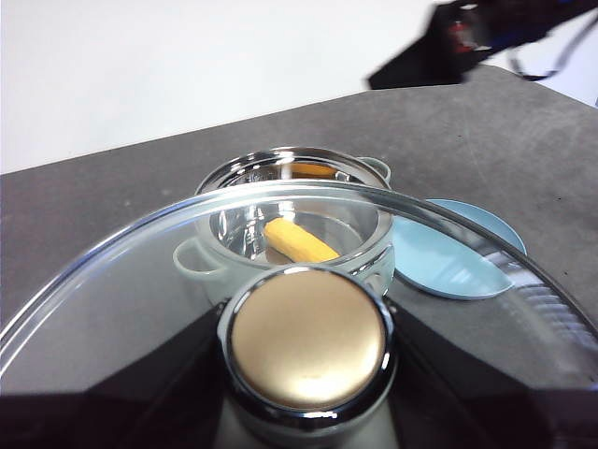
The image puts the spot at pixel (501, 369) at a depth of 47.0 cm.
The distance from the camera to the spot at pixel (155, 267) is 18.9 cm.
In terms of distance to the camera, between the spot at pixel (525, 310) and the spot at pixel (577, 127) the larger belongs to the spot at pixel (577, 127).
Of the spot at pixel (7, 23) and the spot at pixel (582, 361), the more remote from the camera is the spot at pixel (7, 23).
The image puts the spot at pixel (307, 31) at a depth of 89.6 cm.
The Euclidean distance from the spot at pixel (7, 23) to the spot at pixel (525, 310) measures 81.7 cm.
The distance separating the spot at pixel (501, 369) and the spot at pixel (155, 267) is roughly 42.2 cm.
